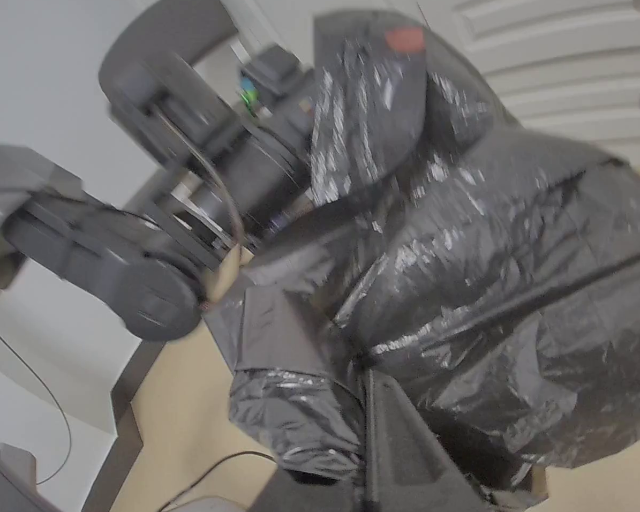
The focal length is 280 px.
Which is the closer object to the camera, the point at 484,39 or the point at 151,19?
the point at 484,39

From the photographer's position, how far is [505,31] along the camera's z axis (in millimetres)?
304

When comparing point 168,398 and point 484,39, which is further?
point 168,398

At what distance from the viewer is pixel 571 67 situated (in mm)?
283

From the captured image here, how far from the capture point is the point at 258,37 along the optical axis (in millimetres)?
569

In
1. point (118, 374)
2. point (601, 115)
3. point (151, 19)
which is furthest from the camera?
point (118, 374)

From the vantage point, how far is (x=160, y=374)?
0.938m

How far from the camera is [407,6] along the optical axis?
36.3cm

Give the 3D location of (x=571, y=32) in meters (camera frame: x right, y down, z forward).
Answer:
(0.377, -0.341, 0.237)

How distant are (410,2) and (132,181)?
1.046 metres

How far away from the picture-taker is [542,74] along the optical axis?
0.325m

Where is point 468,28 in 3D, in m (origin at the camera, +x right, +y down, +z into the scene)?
(0.240, -0.383, 0.335)

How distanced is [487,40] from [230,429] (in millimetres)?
935

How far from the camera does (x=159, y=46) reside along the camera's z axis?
52.9cm

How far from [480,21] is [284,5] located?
41.1 cm

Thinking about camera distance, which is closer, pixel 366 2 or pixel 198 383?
pixel 366 2

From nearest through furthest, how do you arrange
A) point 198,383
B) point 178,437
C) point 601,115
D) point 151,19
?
point 601,115 → point 151,19 → point 178,437 → point 198,383

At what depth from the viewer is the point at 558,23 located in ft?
0.785

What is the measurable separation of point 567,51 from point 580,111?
4.91 inches

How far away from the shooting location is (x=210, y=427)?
0.619m

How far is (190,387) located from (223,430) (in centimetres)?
25.0

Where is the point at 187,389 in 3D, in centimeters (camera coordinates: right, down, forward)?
(-41.3, 40.9, 78.3)

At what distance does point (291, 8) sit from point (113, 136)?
795mm
